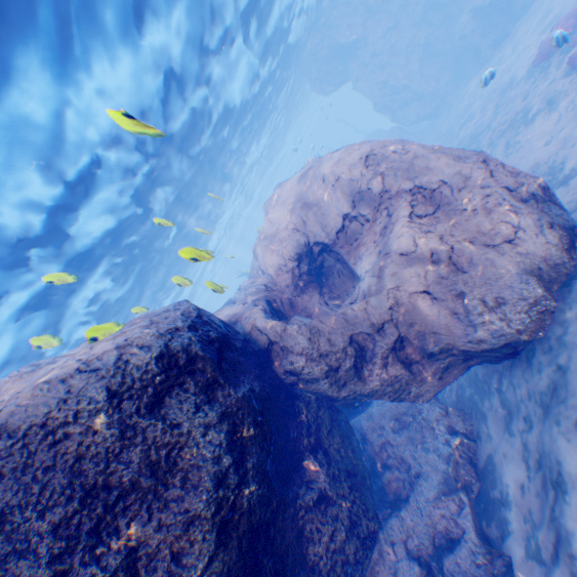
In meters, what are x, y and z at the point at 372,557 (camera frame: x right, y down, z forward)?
(1.50, 4.78, 5.81)

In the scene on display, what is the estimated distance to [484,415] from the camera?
6.32 metres

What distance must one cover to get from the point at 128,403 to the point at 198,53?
1475 centimetres

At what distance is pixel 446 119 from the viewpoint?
24.7 metres

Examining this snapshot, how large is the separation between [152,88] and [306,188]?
25.9 ft

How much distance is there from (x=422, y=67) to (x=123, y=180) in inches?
1018

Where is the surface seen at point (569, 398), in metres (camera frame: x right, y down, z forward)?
(3.64, 1.42, 4.17)

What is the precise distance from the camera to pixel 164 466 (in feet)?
11.4

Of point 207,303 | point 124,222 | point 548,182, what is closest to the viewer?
point 548,182

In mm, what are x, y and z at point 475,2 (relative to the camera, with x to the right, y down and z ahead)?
(12124, -18565, 20984)

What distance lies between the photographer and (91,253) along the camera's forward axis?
14292 millimetres

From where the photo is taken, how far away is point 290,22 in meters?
21.3

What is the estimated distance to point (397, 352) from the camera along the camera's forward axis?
20.0 feet

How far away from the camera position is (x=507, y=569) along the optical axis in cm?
496

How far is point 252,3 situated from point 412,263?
53.7ft

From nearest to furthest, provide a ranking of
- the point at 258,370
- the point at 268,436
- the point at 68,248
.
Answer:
1. the point at 268,436
2. the point at 258,370
3. the point at 68,248

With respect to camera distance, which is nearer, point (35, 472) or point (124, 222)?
point (35, 472)

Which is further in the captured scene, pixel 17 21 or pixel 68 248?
pixel 68 248

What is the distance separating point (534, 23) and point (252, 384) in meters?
25.3

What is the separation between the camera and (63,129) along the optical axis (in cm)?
929

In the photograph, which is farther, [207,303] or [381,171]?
[207,303]

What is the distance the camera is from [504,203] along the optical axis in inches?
227

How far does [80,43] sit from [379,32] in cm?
2595
